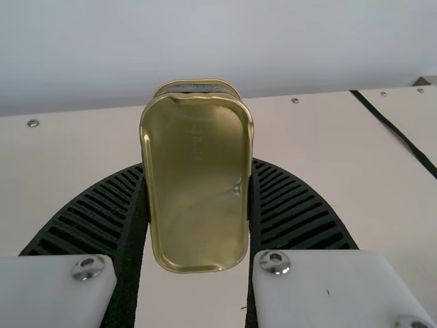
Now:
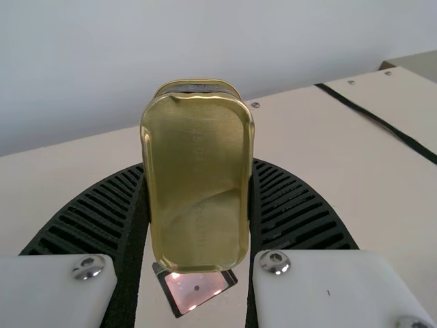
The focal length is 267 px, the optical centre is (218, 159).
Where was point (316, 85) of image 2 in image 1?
[350, 91]
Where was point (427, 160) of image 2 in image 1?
[431, 175]
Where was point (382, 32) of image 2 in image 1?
[425, 51]
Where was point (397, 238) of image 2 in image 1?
[388, 228]
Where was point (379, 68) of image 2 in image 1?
[413, 84]
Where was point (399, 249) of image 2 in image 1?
[387, 236]
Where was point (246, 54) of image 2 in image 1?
[295, 55]
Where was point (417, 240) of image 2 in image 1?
[403, 233]
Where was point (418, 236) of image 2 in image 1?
[405, 230]
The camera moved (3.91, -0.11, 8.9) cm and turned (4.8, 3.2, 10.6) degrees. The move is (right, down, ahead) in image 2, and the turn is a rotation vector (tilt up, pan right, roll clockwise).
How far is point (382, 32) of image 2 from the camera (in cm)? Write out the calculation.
In image 1: (425, 51)
Lens distortion: small
Without the rotation = (425, 51) rotated by (-4.8, -3.2, -10.6) degrees = (376, 48)
Parallax in y = 48 - 32 = 16 px
Pixels from centre = 48 - 159 = -111 px
Depth = (focal length * move down - pixels from centre * move ahead) / parallax = (267 * (-0.11) - (-111) * 8.9) / 16 = (-29.37 - (-987.9)) / 16 = 958.53 / 16 = 59.9 cm
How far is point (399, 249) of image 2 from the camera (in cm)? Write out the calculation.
In image 1: (387, 236)
Lens distortion: small
Without the rotation = (387, 236) rotated by (-4.8, -3.2, -10.6) degrees = (383, 227)
Parallax in y = 227 - 249 = -22 px
Pixels from centre = 227 - 159 = 68 px
Depth = (focal length * move down - pixels from centre * move ahead) / parallax = (267 * (-0.11) - 68 * 8.9) / (-22) = (-29.37 - 605.2) / (-22) = -634.57 / (-22) = 28.8 cm
